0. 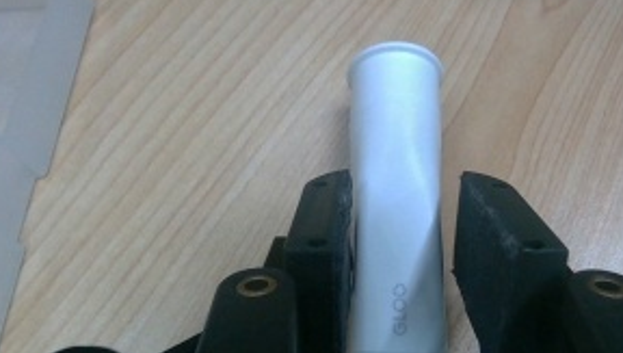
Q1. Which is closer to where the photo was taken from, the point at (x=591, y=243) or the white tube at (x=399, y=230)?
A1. The closer one is the white tube at (x=399, y=230).

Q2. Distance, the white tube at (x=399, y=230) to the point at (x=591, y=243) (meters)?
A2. Best guess: 0.063 metres.

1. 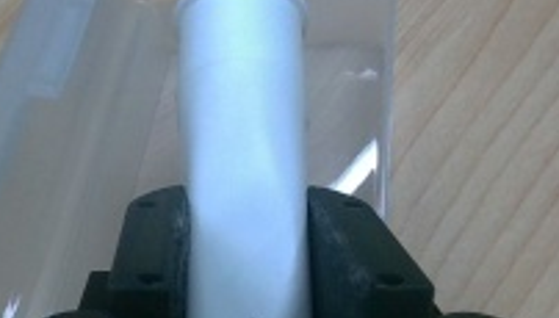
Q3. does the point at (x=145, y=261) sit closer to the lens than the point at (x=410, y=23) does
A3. Yep.

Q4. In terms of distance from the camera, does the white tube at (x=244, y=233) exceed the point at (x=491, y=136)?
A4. Nope.

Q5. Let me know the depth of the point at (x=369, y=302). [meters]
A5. It's 0.073 metres away.

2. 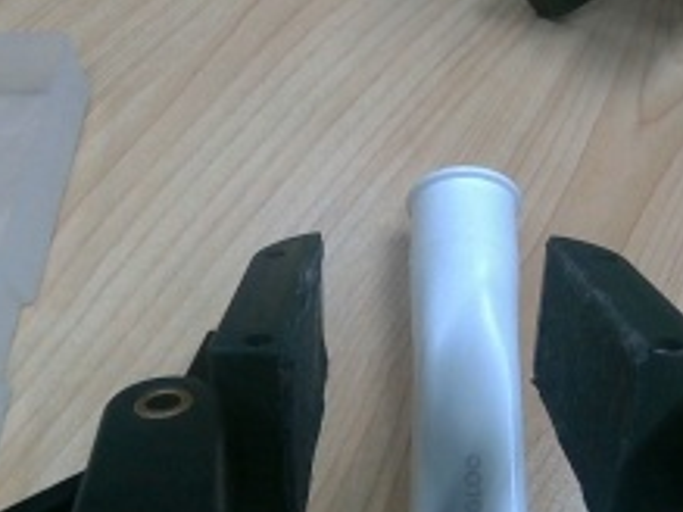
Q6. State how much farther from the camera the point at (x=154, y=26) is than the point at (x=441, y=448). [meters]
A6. By about 0.096 metres.

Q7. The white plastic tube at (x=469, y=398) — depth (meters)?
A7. That's 0.123 metres.

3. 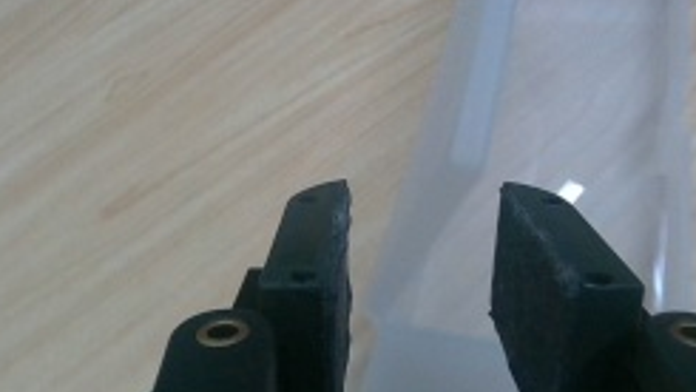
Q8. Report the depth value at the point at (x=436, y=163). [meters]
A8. Looks like 0.202 metres.

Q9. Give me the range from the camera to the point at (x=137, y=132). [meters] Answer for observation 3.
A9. It's about 0.243 metres away.

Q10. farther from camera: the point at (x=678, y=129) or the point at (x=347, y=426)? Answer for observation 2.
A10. Looks like the point at (x=678, y=129).

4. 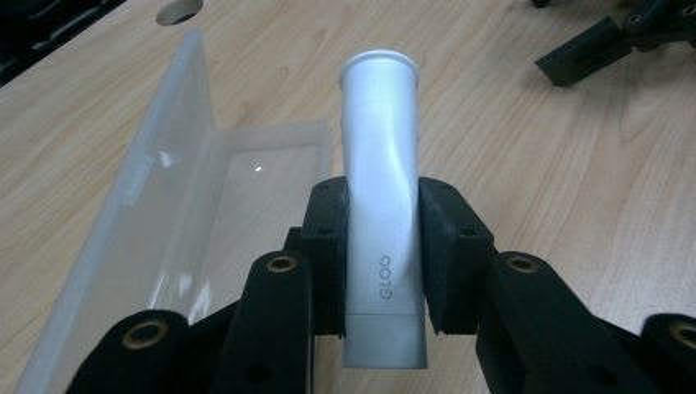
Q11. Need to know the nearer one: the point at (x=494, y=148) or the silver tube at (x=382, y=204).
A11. The silver tube at (x=382, y=204) is closer.

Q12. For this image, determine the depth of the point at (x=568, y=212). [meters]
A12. Roughly 0.171 metres from the viewpoint.

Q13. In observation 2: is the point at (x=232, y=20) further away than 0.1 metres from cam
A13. Yep.

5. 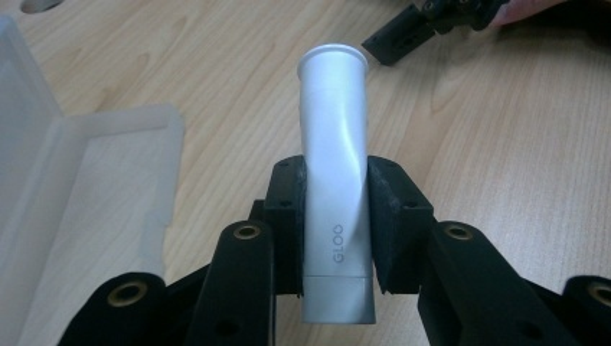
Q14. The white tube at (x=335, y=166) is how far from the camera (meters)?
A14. 0.088 metres from the camera.

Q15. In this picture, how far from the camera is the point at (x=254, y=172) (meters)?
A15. Close to 0.183 metres.

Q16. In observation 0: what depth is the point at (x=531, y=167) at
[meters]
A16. 0.127 metres, roughly.

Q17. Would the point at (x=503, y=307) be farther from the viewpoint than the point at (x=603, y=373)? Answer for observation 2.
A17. Yep.

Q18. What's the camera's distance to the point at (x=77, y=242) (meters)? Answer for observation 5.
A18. It's 0.171 metres away.

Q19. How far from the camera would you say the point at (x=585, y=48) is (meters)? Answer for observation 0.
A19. The depth is 0.146 metres.

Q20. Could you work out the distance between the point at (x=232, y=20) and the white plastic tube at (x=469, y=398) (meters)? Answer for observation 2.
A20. Best guess: 0.149 metres.

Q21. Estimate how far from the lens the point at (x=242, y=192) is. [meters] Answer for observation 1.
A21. The point at (x=242, y=192) sits about 0.090 metres away.

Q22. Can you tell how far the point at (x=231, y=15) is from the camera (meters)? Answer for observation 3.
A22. 0.276 metres from the camera.

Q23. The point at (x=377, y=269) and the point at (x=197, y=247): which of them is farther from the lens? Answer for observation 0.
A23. The point at (x=197, y=247) is the farther one.

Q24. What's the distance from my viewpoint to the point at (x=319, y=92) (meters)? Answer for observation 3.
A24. Depth: 0.236 metres.

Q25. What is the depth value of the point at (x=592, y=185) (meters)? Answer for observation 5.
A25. The depth is 0.159 metres.

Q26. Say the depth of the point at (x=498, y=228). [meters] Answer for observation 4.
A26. 0.173 metres.

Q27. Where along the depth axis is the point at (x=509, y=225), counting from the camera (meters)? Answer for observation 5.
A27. Somewhere near 0.153 metres.

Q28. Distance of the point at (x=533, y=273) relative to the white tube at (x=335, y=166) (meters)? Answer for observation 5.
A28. Around 0.120 metres, point to point.

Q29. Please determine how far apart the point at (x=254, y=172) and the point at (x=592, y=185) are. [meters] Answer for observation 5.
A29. Looks like 0.179 metres.

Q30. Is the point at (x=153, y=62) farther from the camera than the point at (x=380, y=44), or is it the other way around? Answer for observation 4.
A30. The point at (x=153, y=62) is more distant.

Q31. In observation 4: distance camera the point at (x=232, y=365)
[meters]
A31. 0.049 metres from the camera.

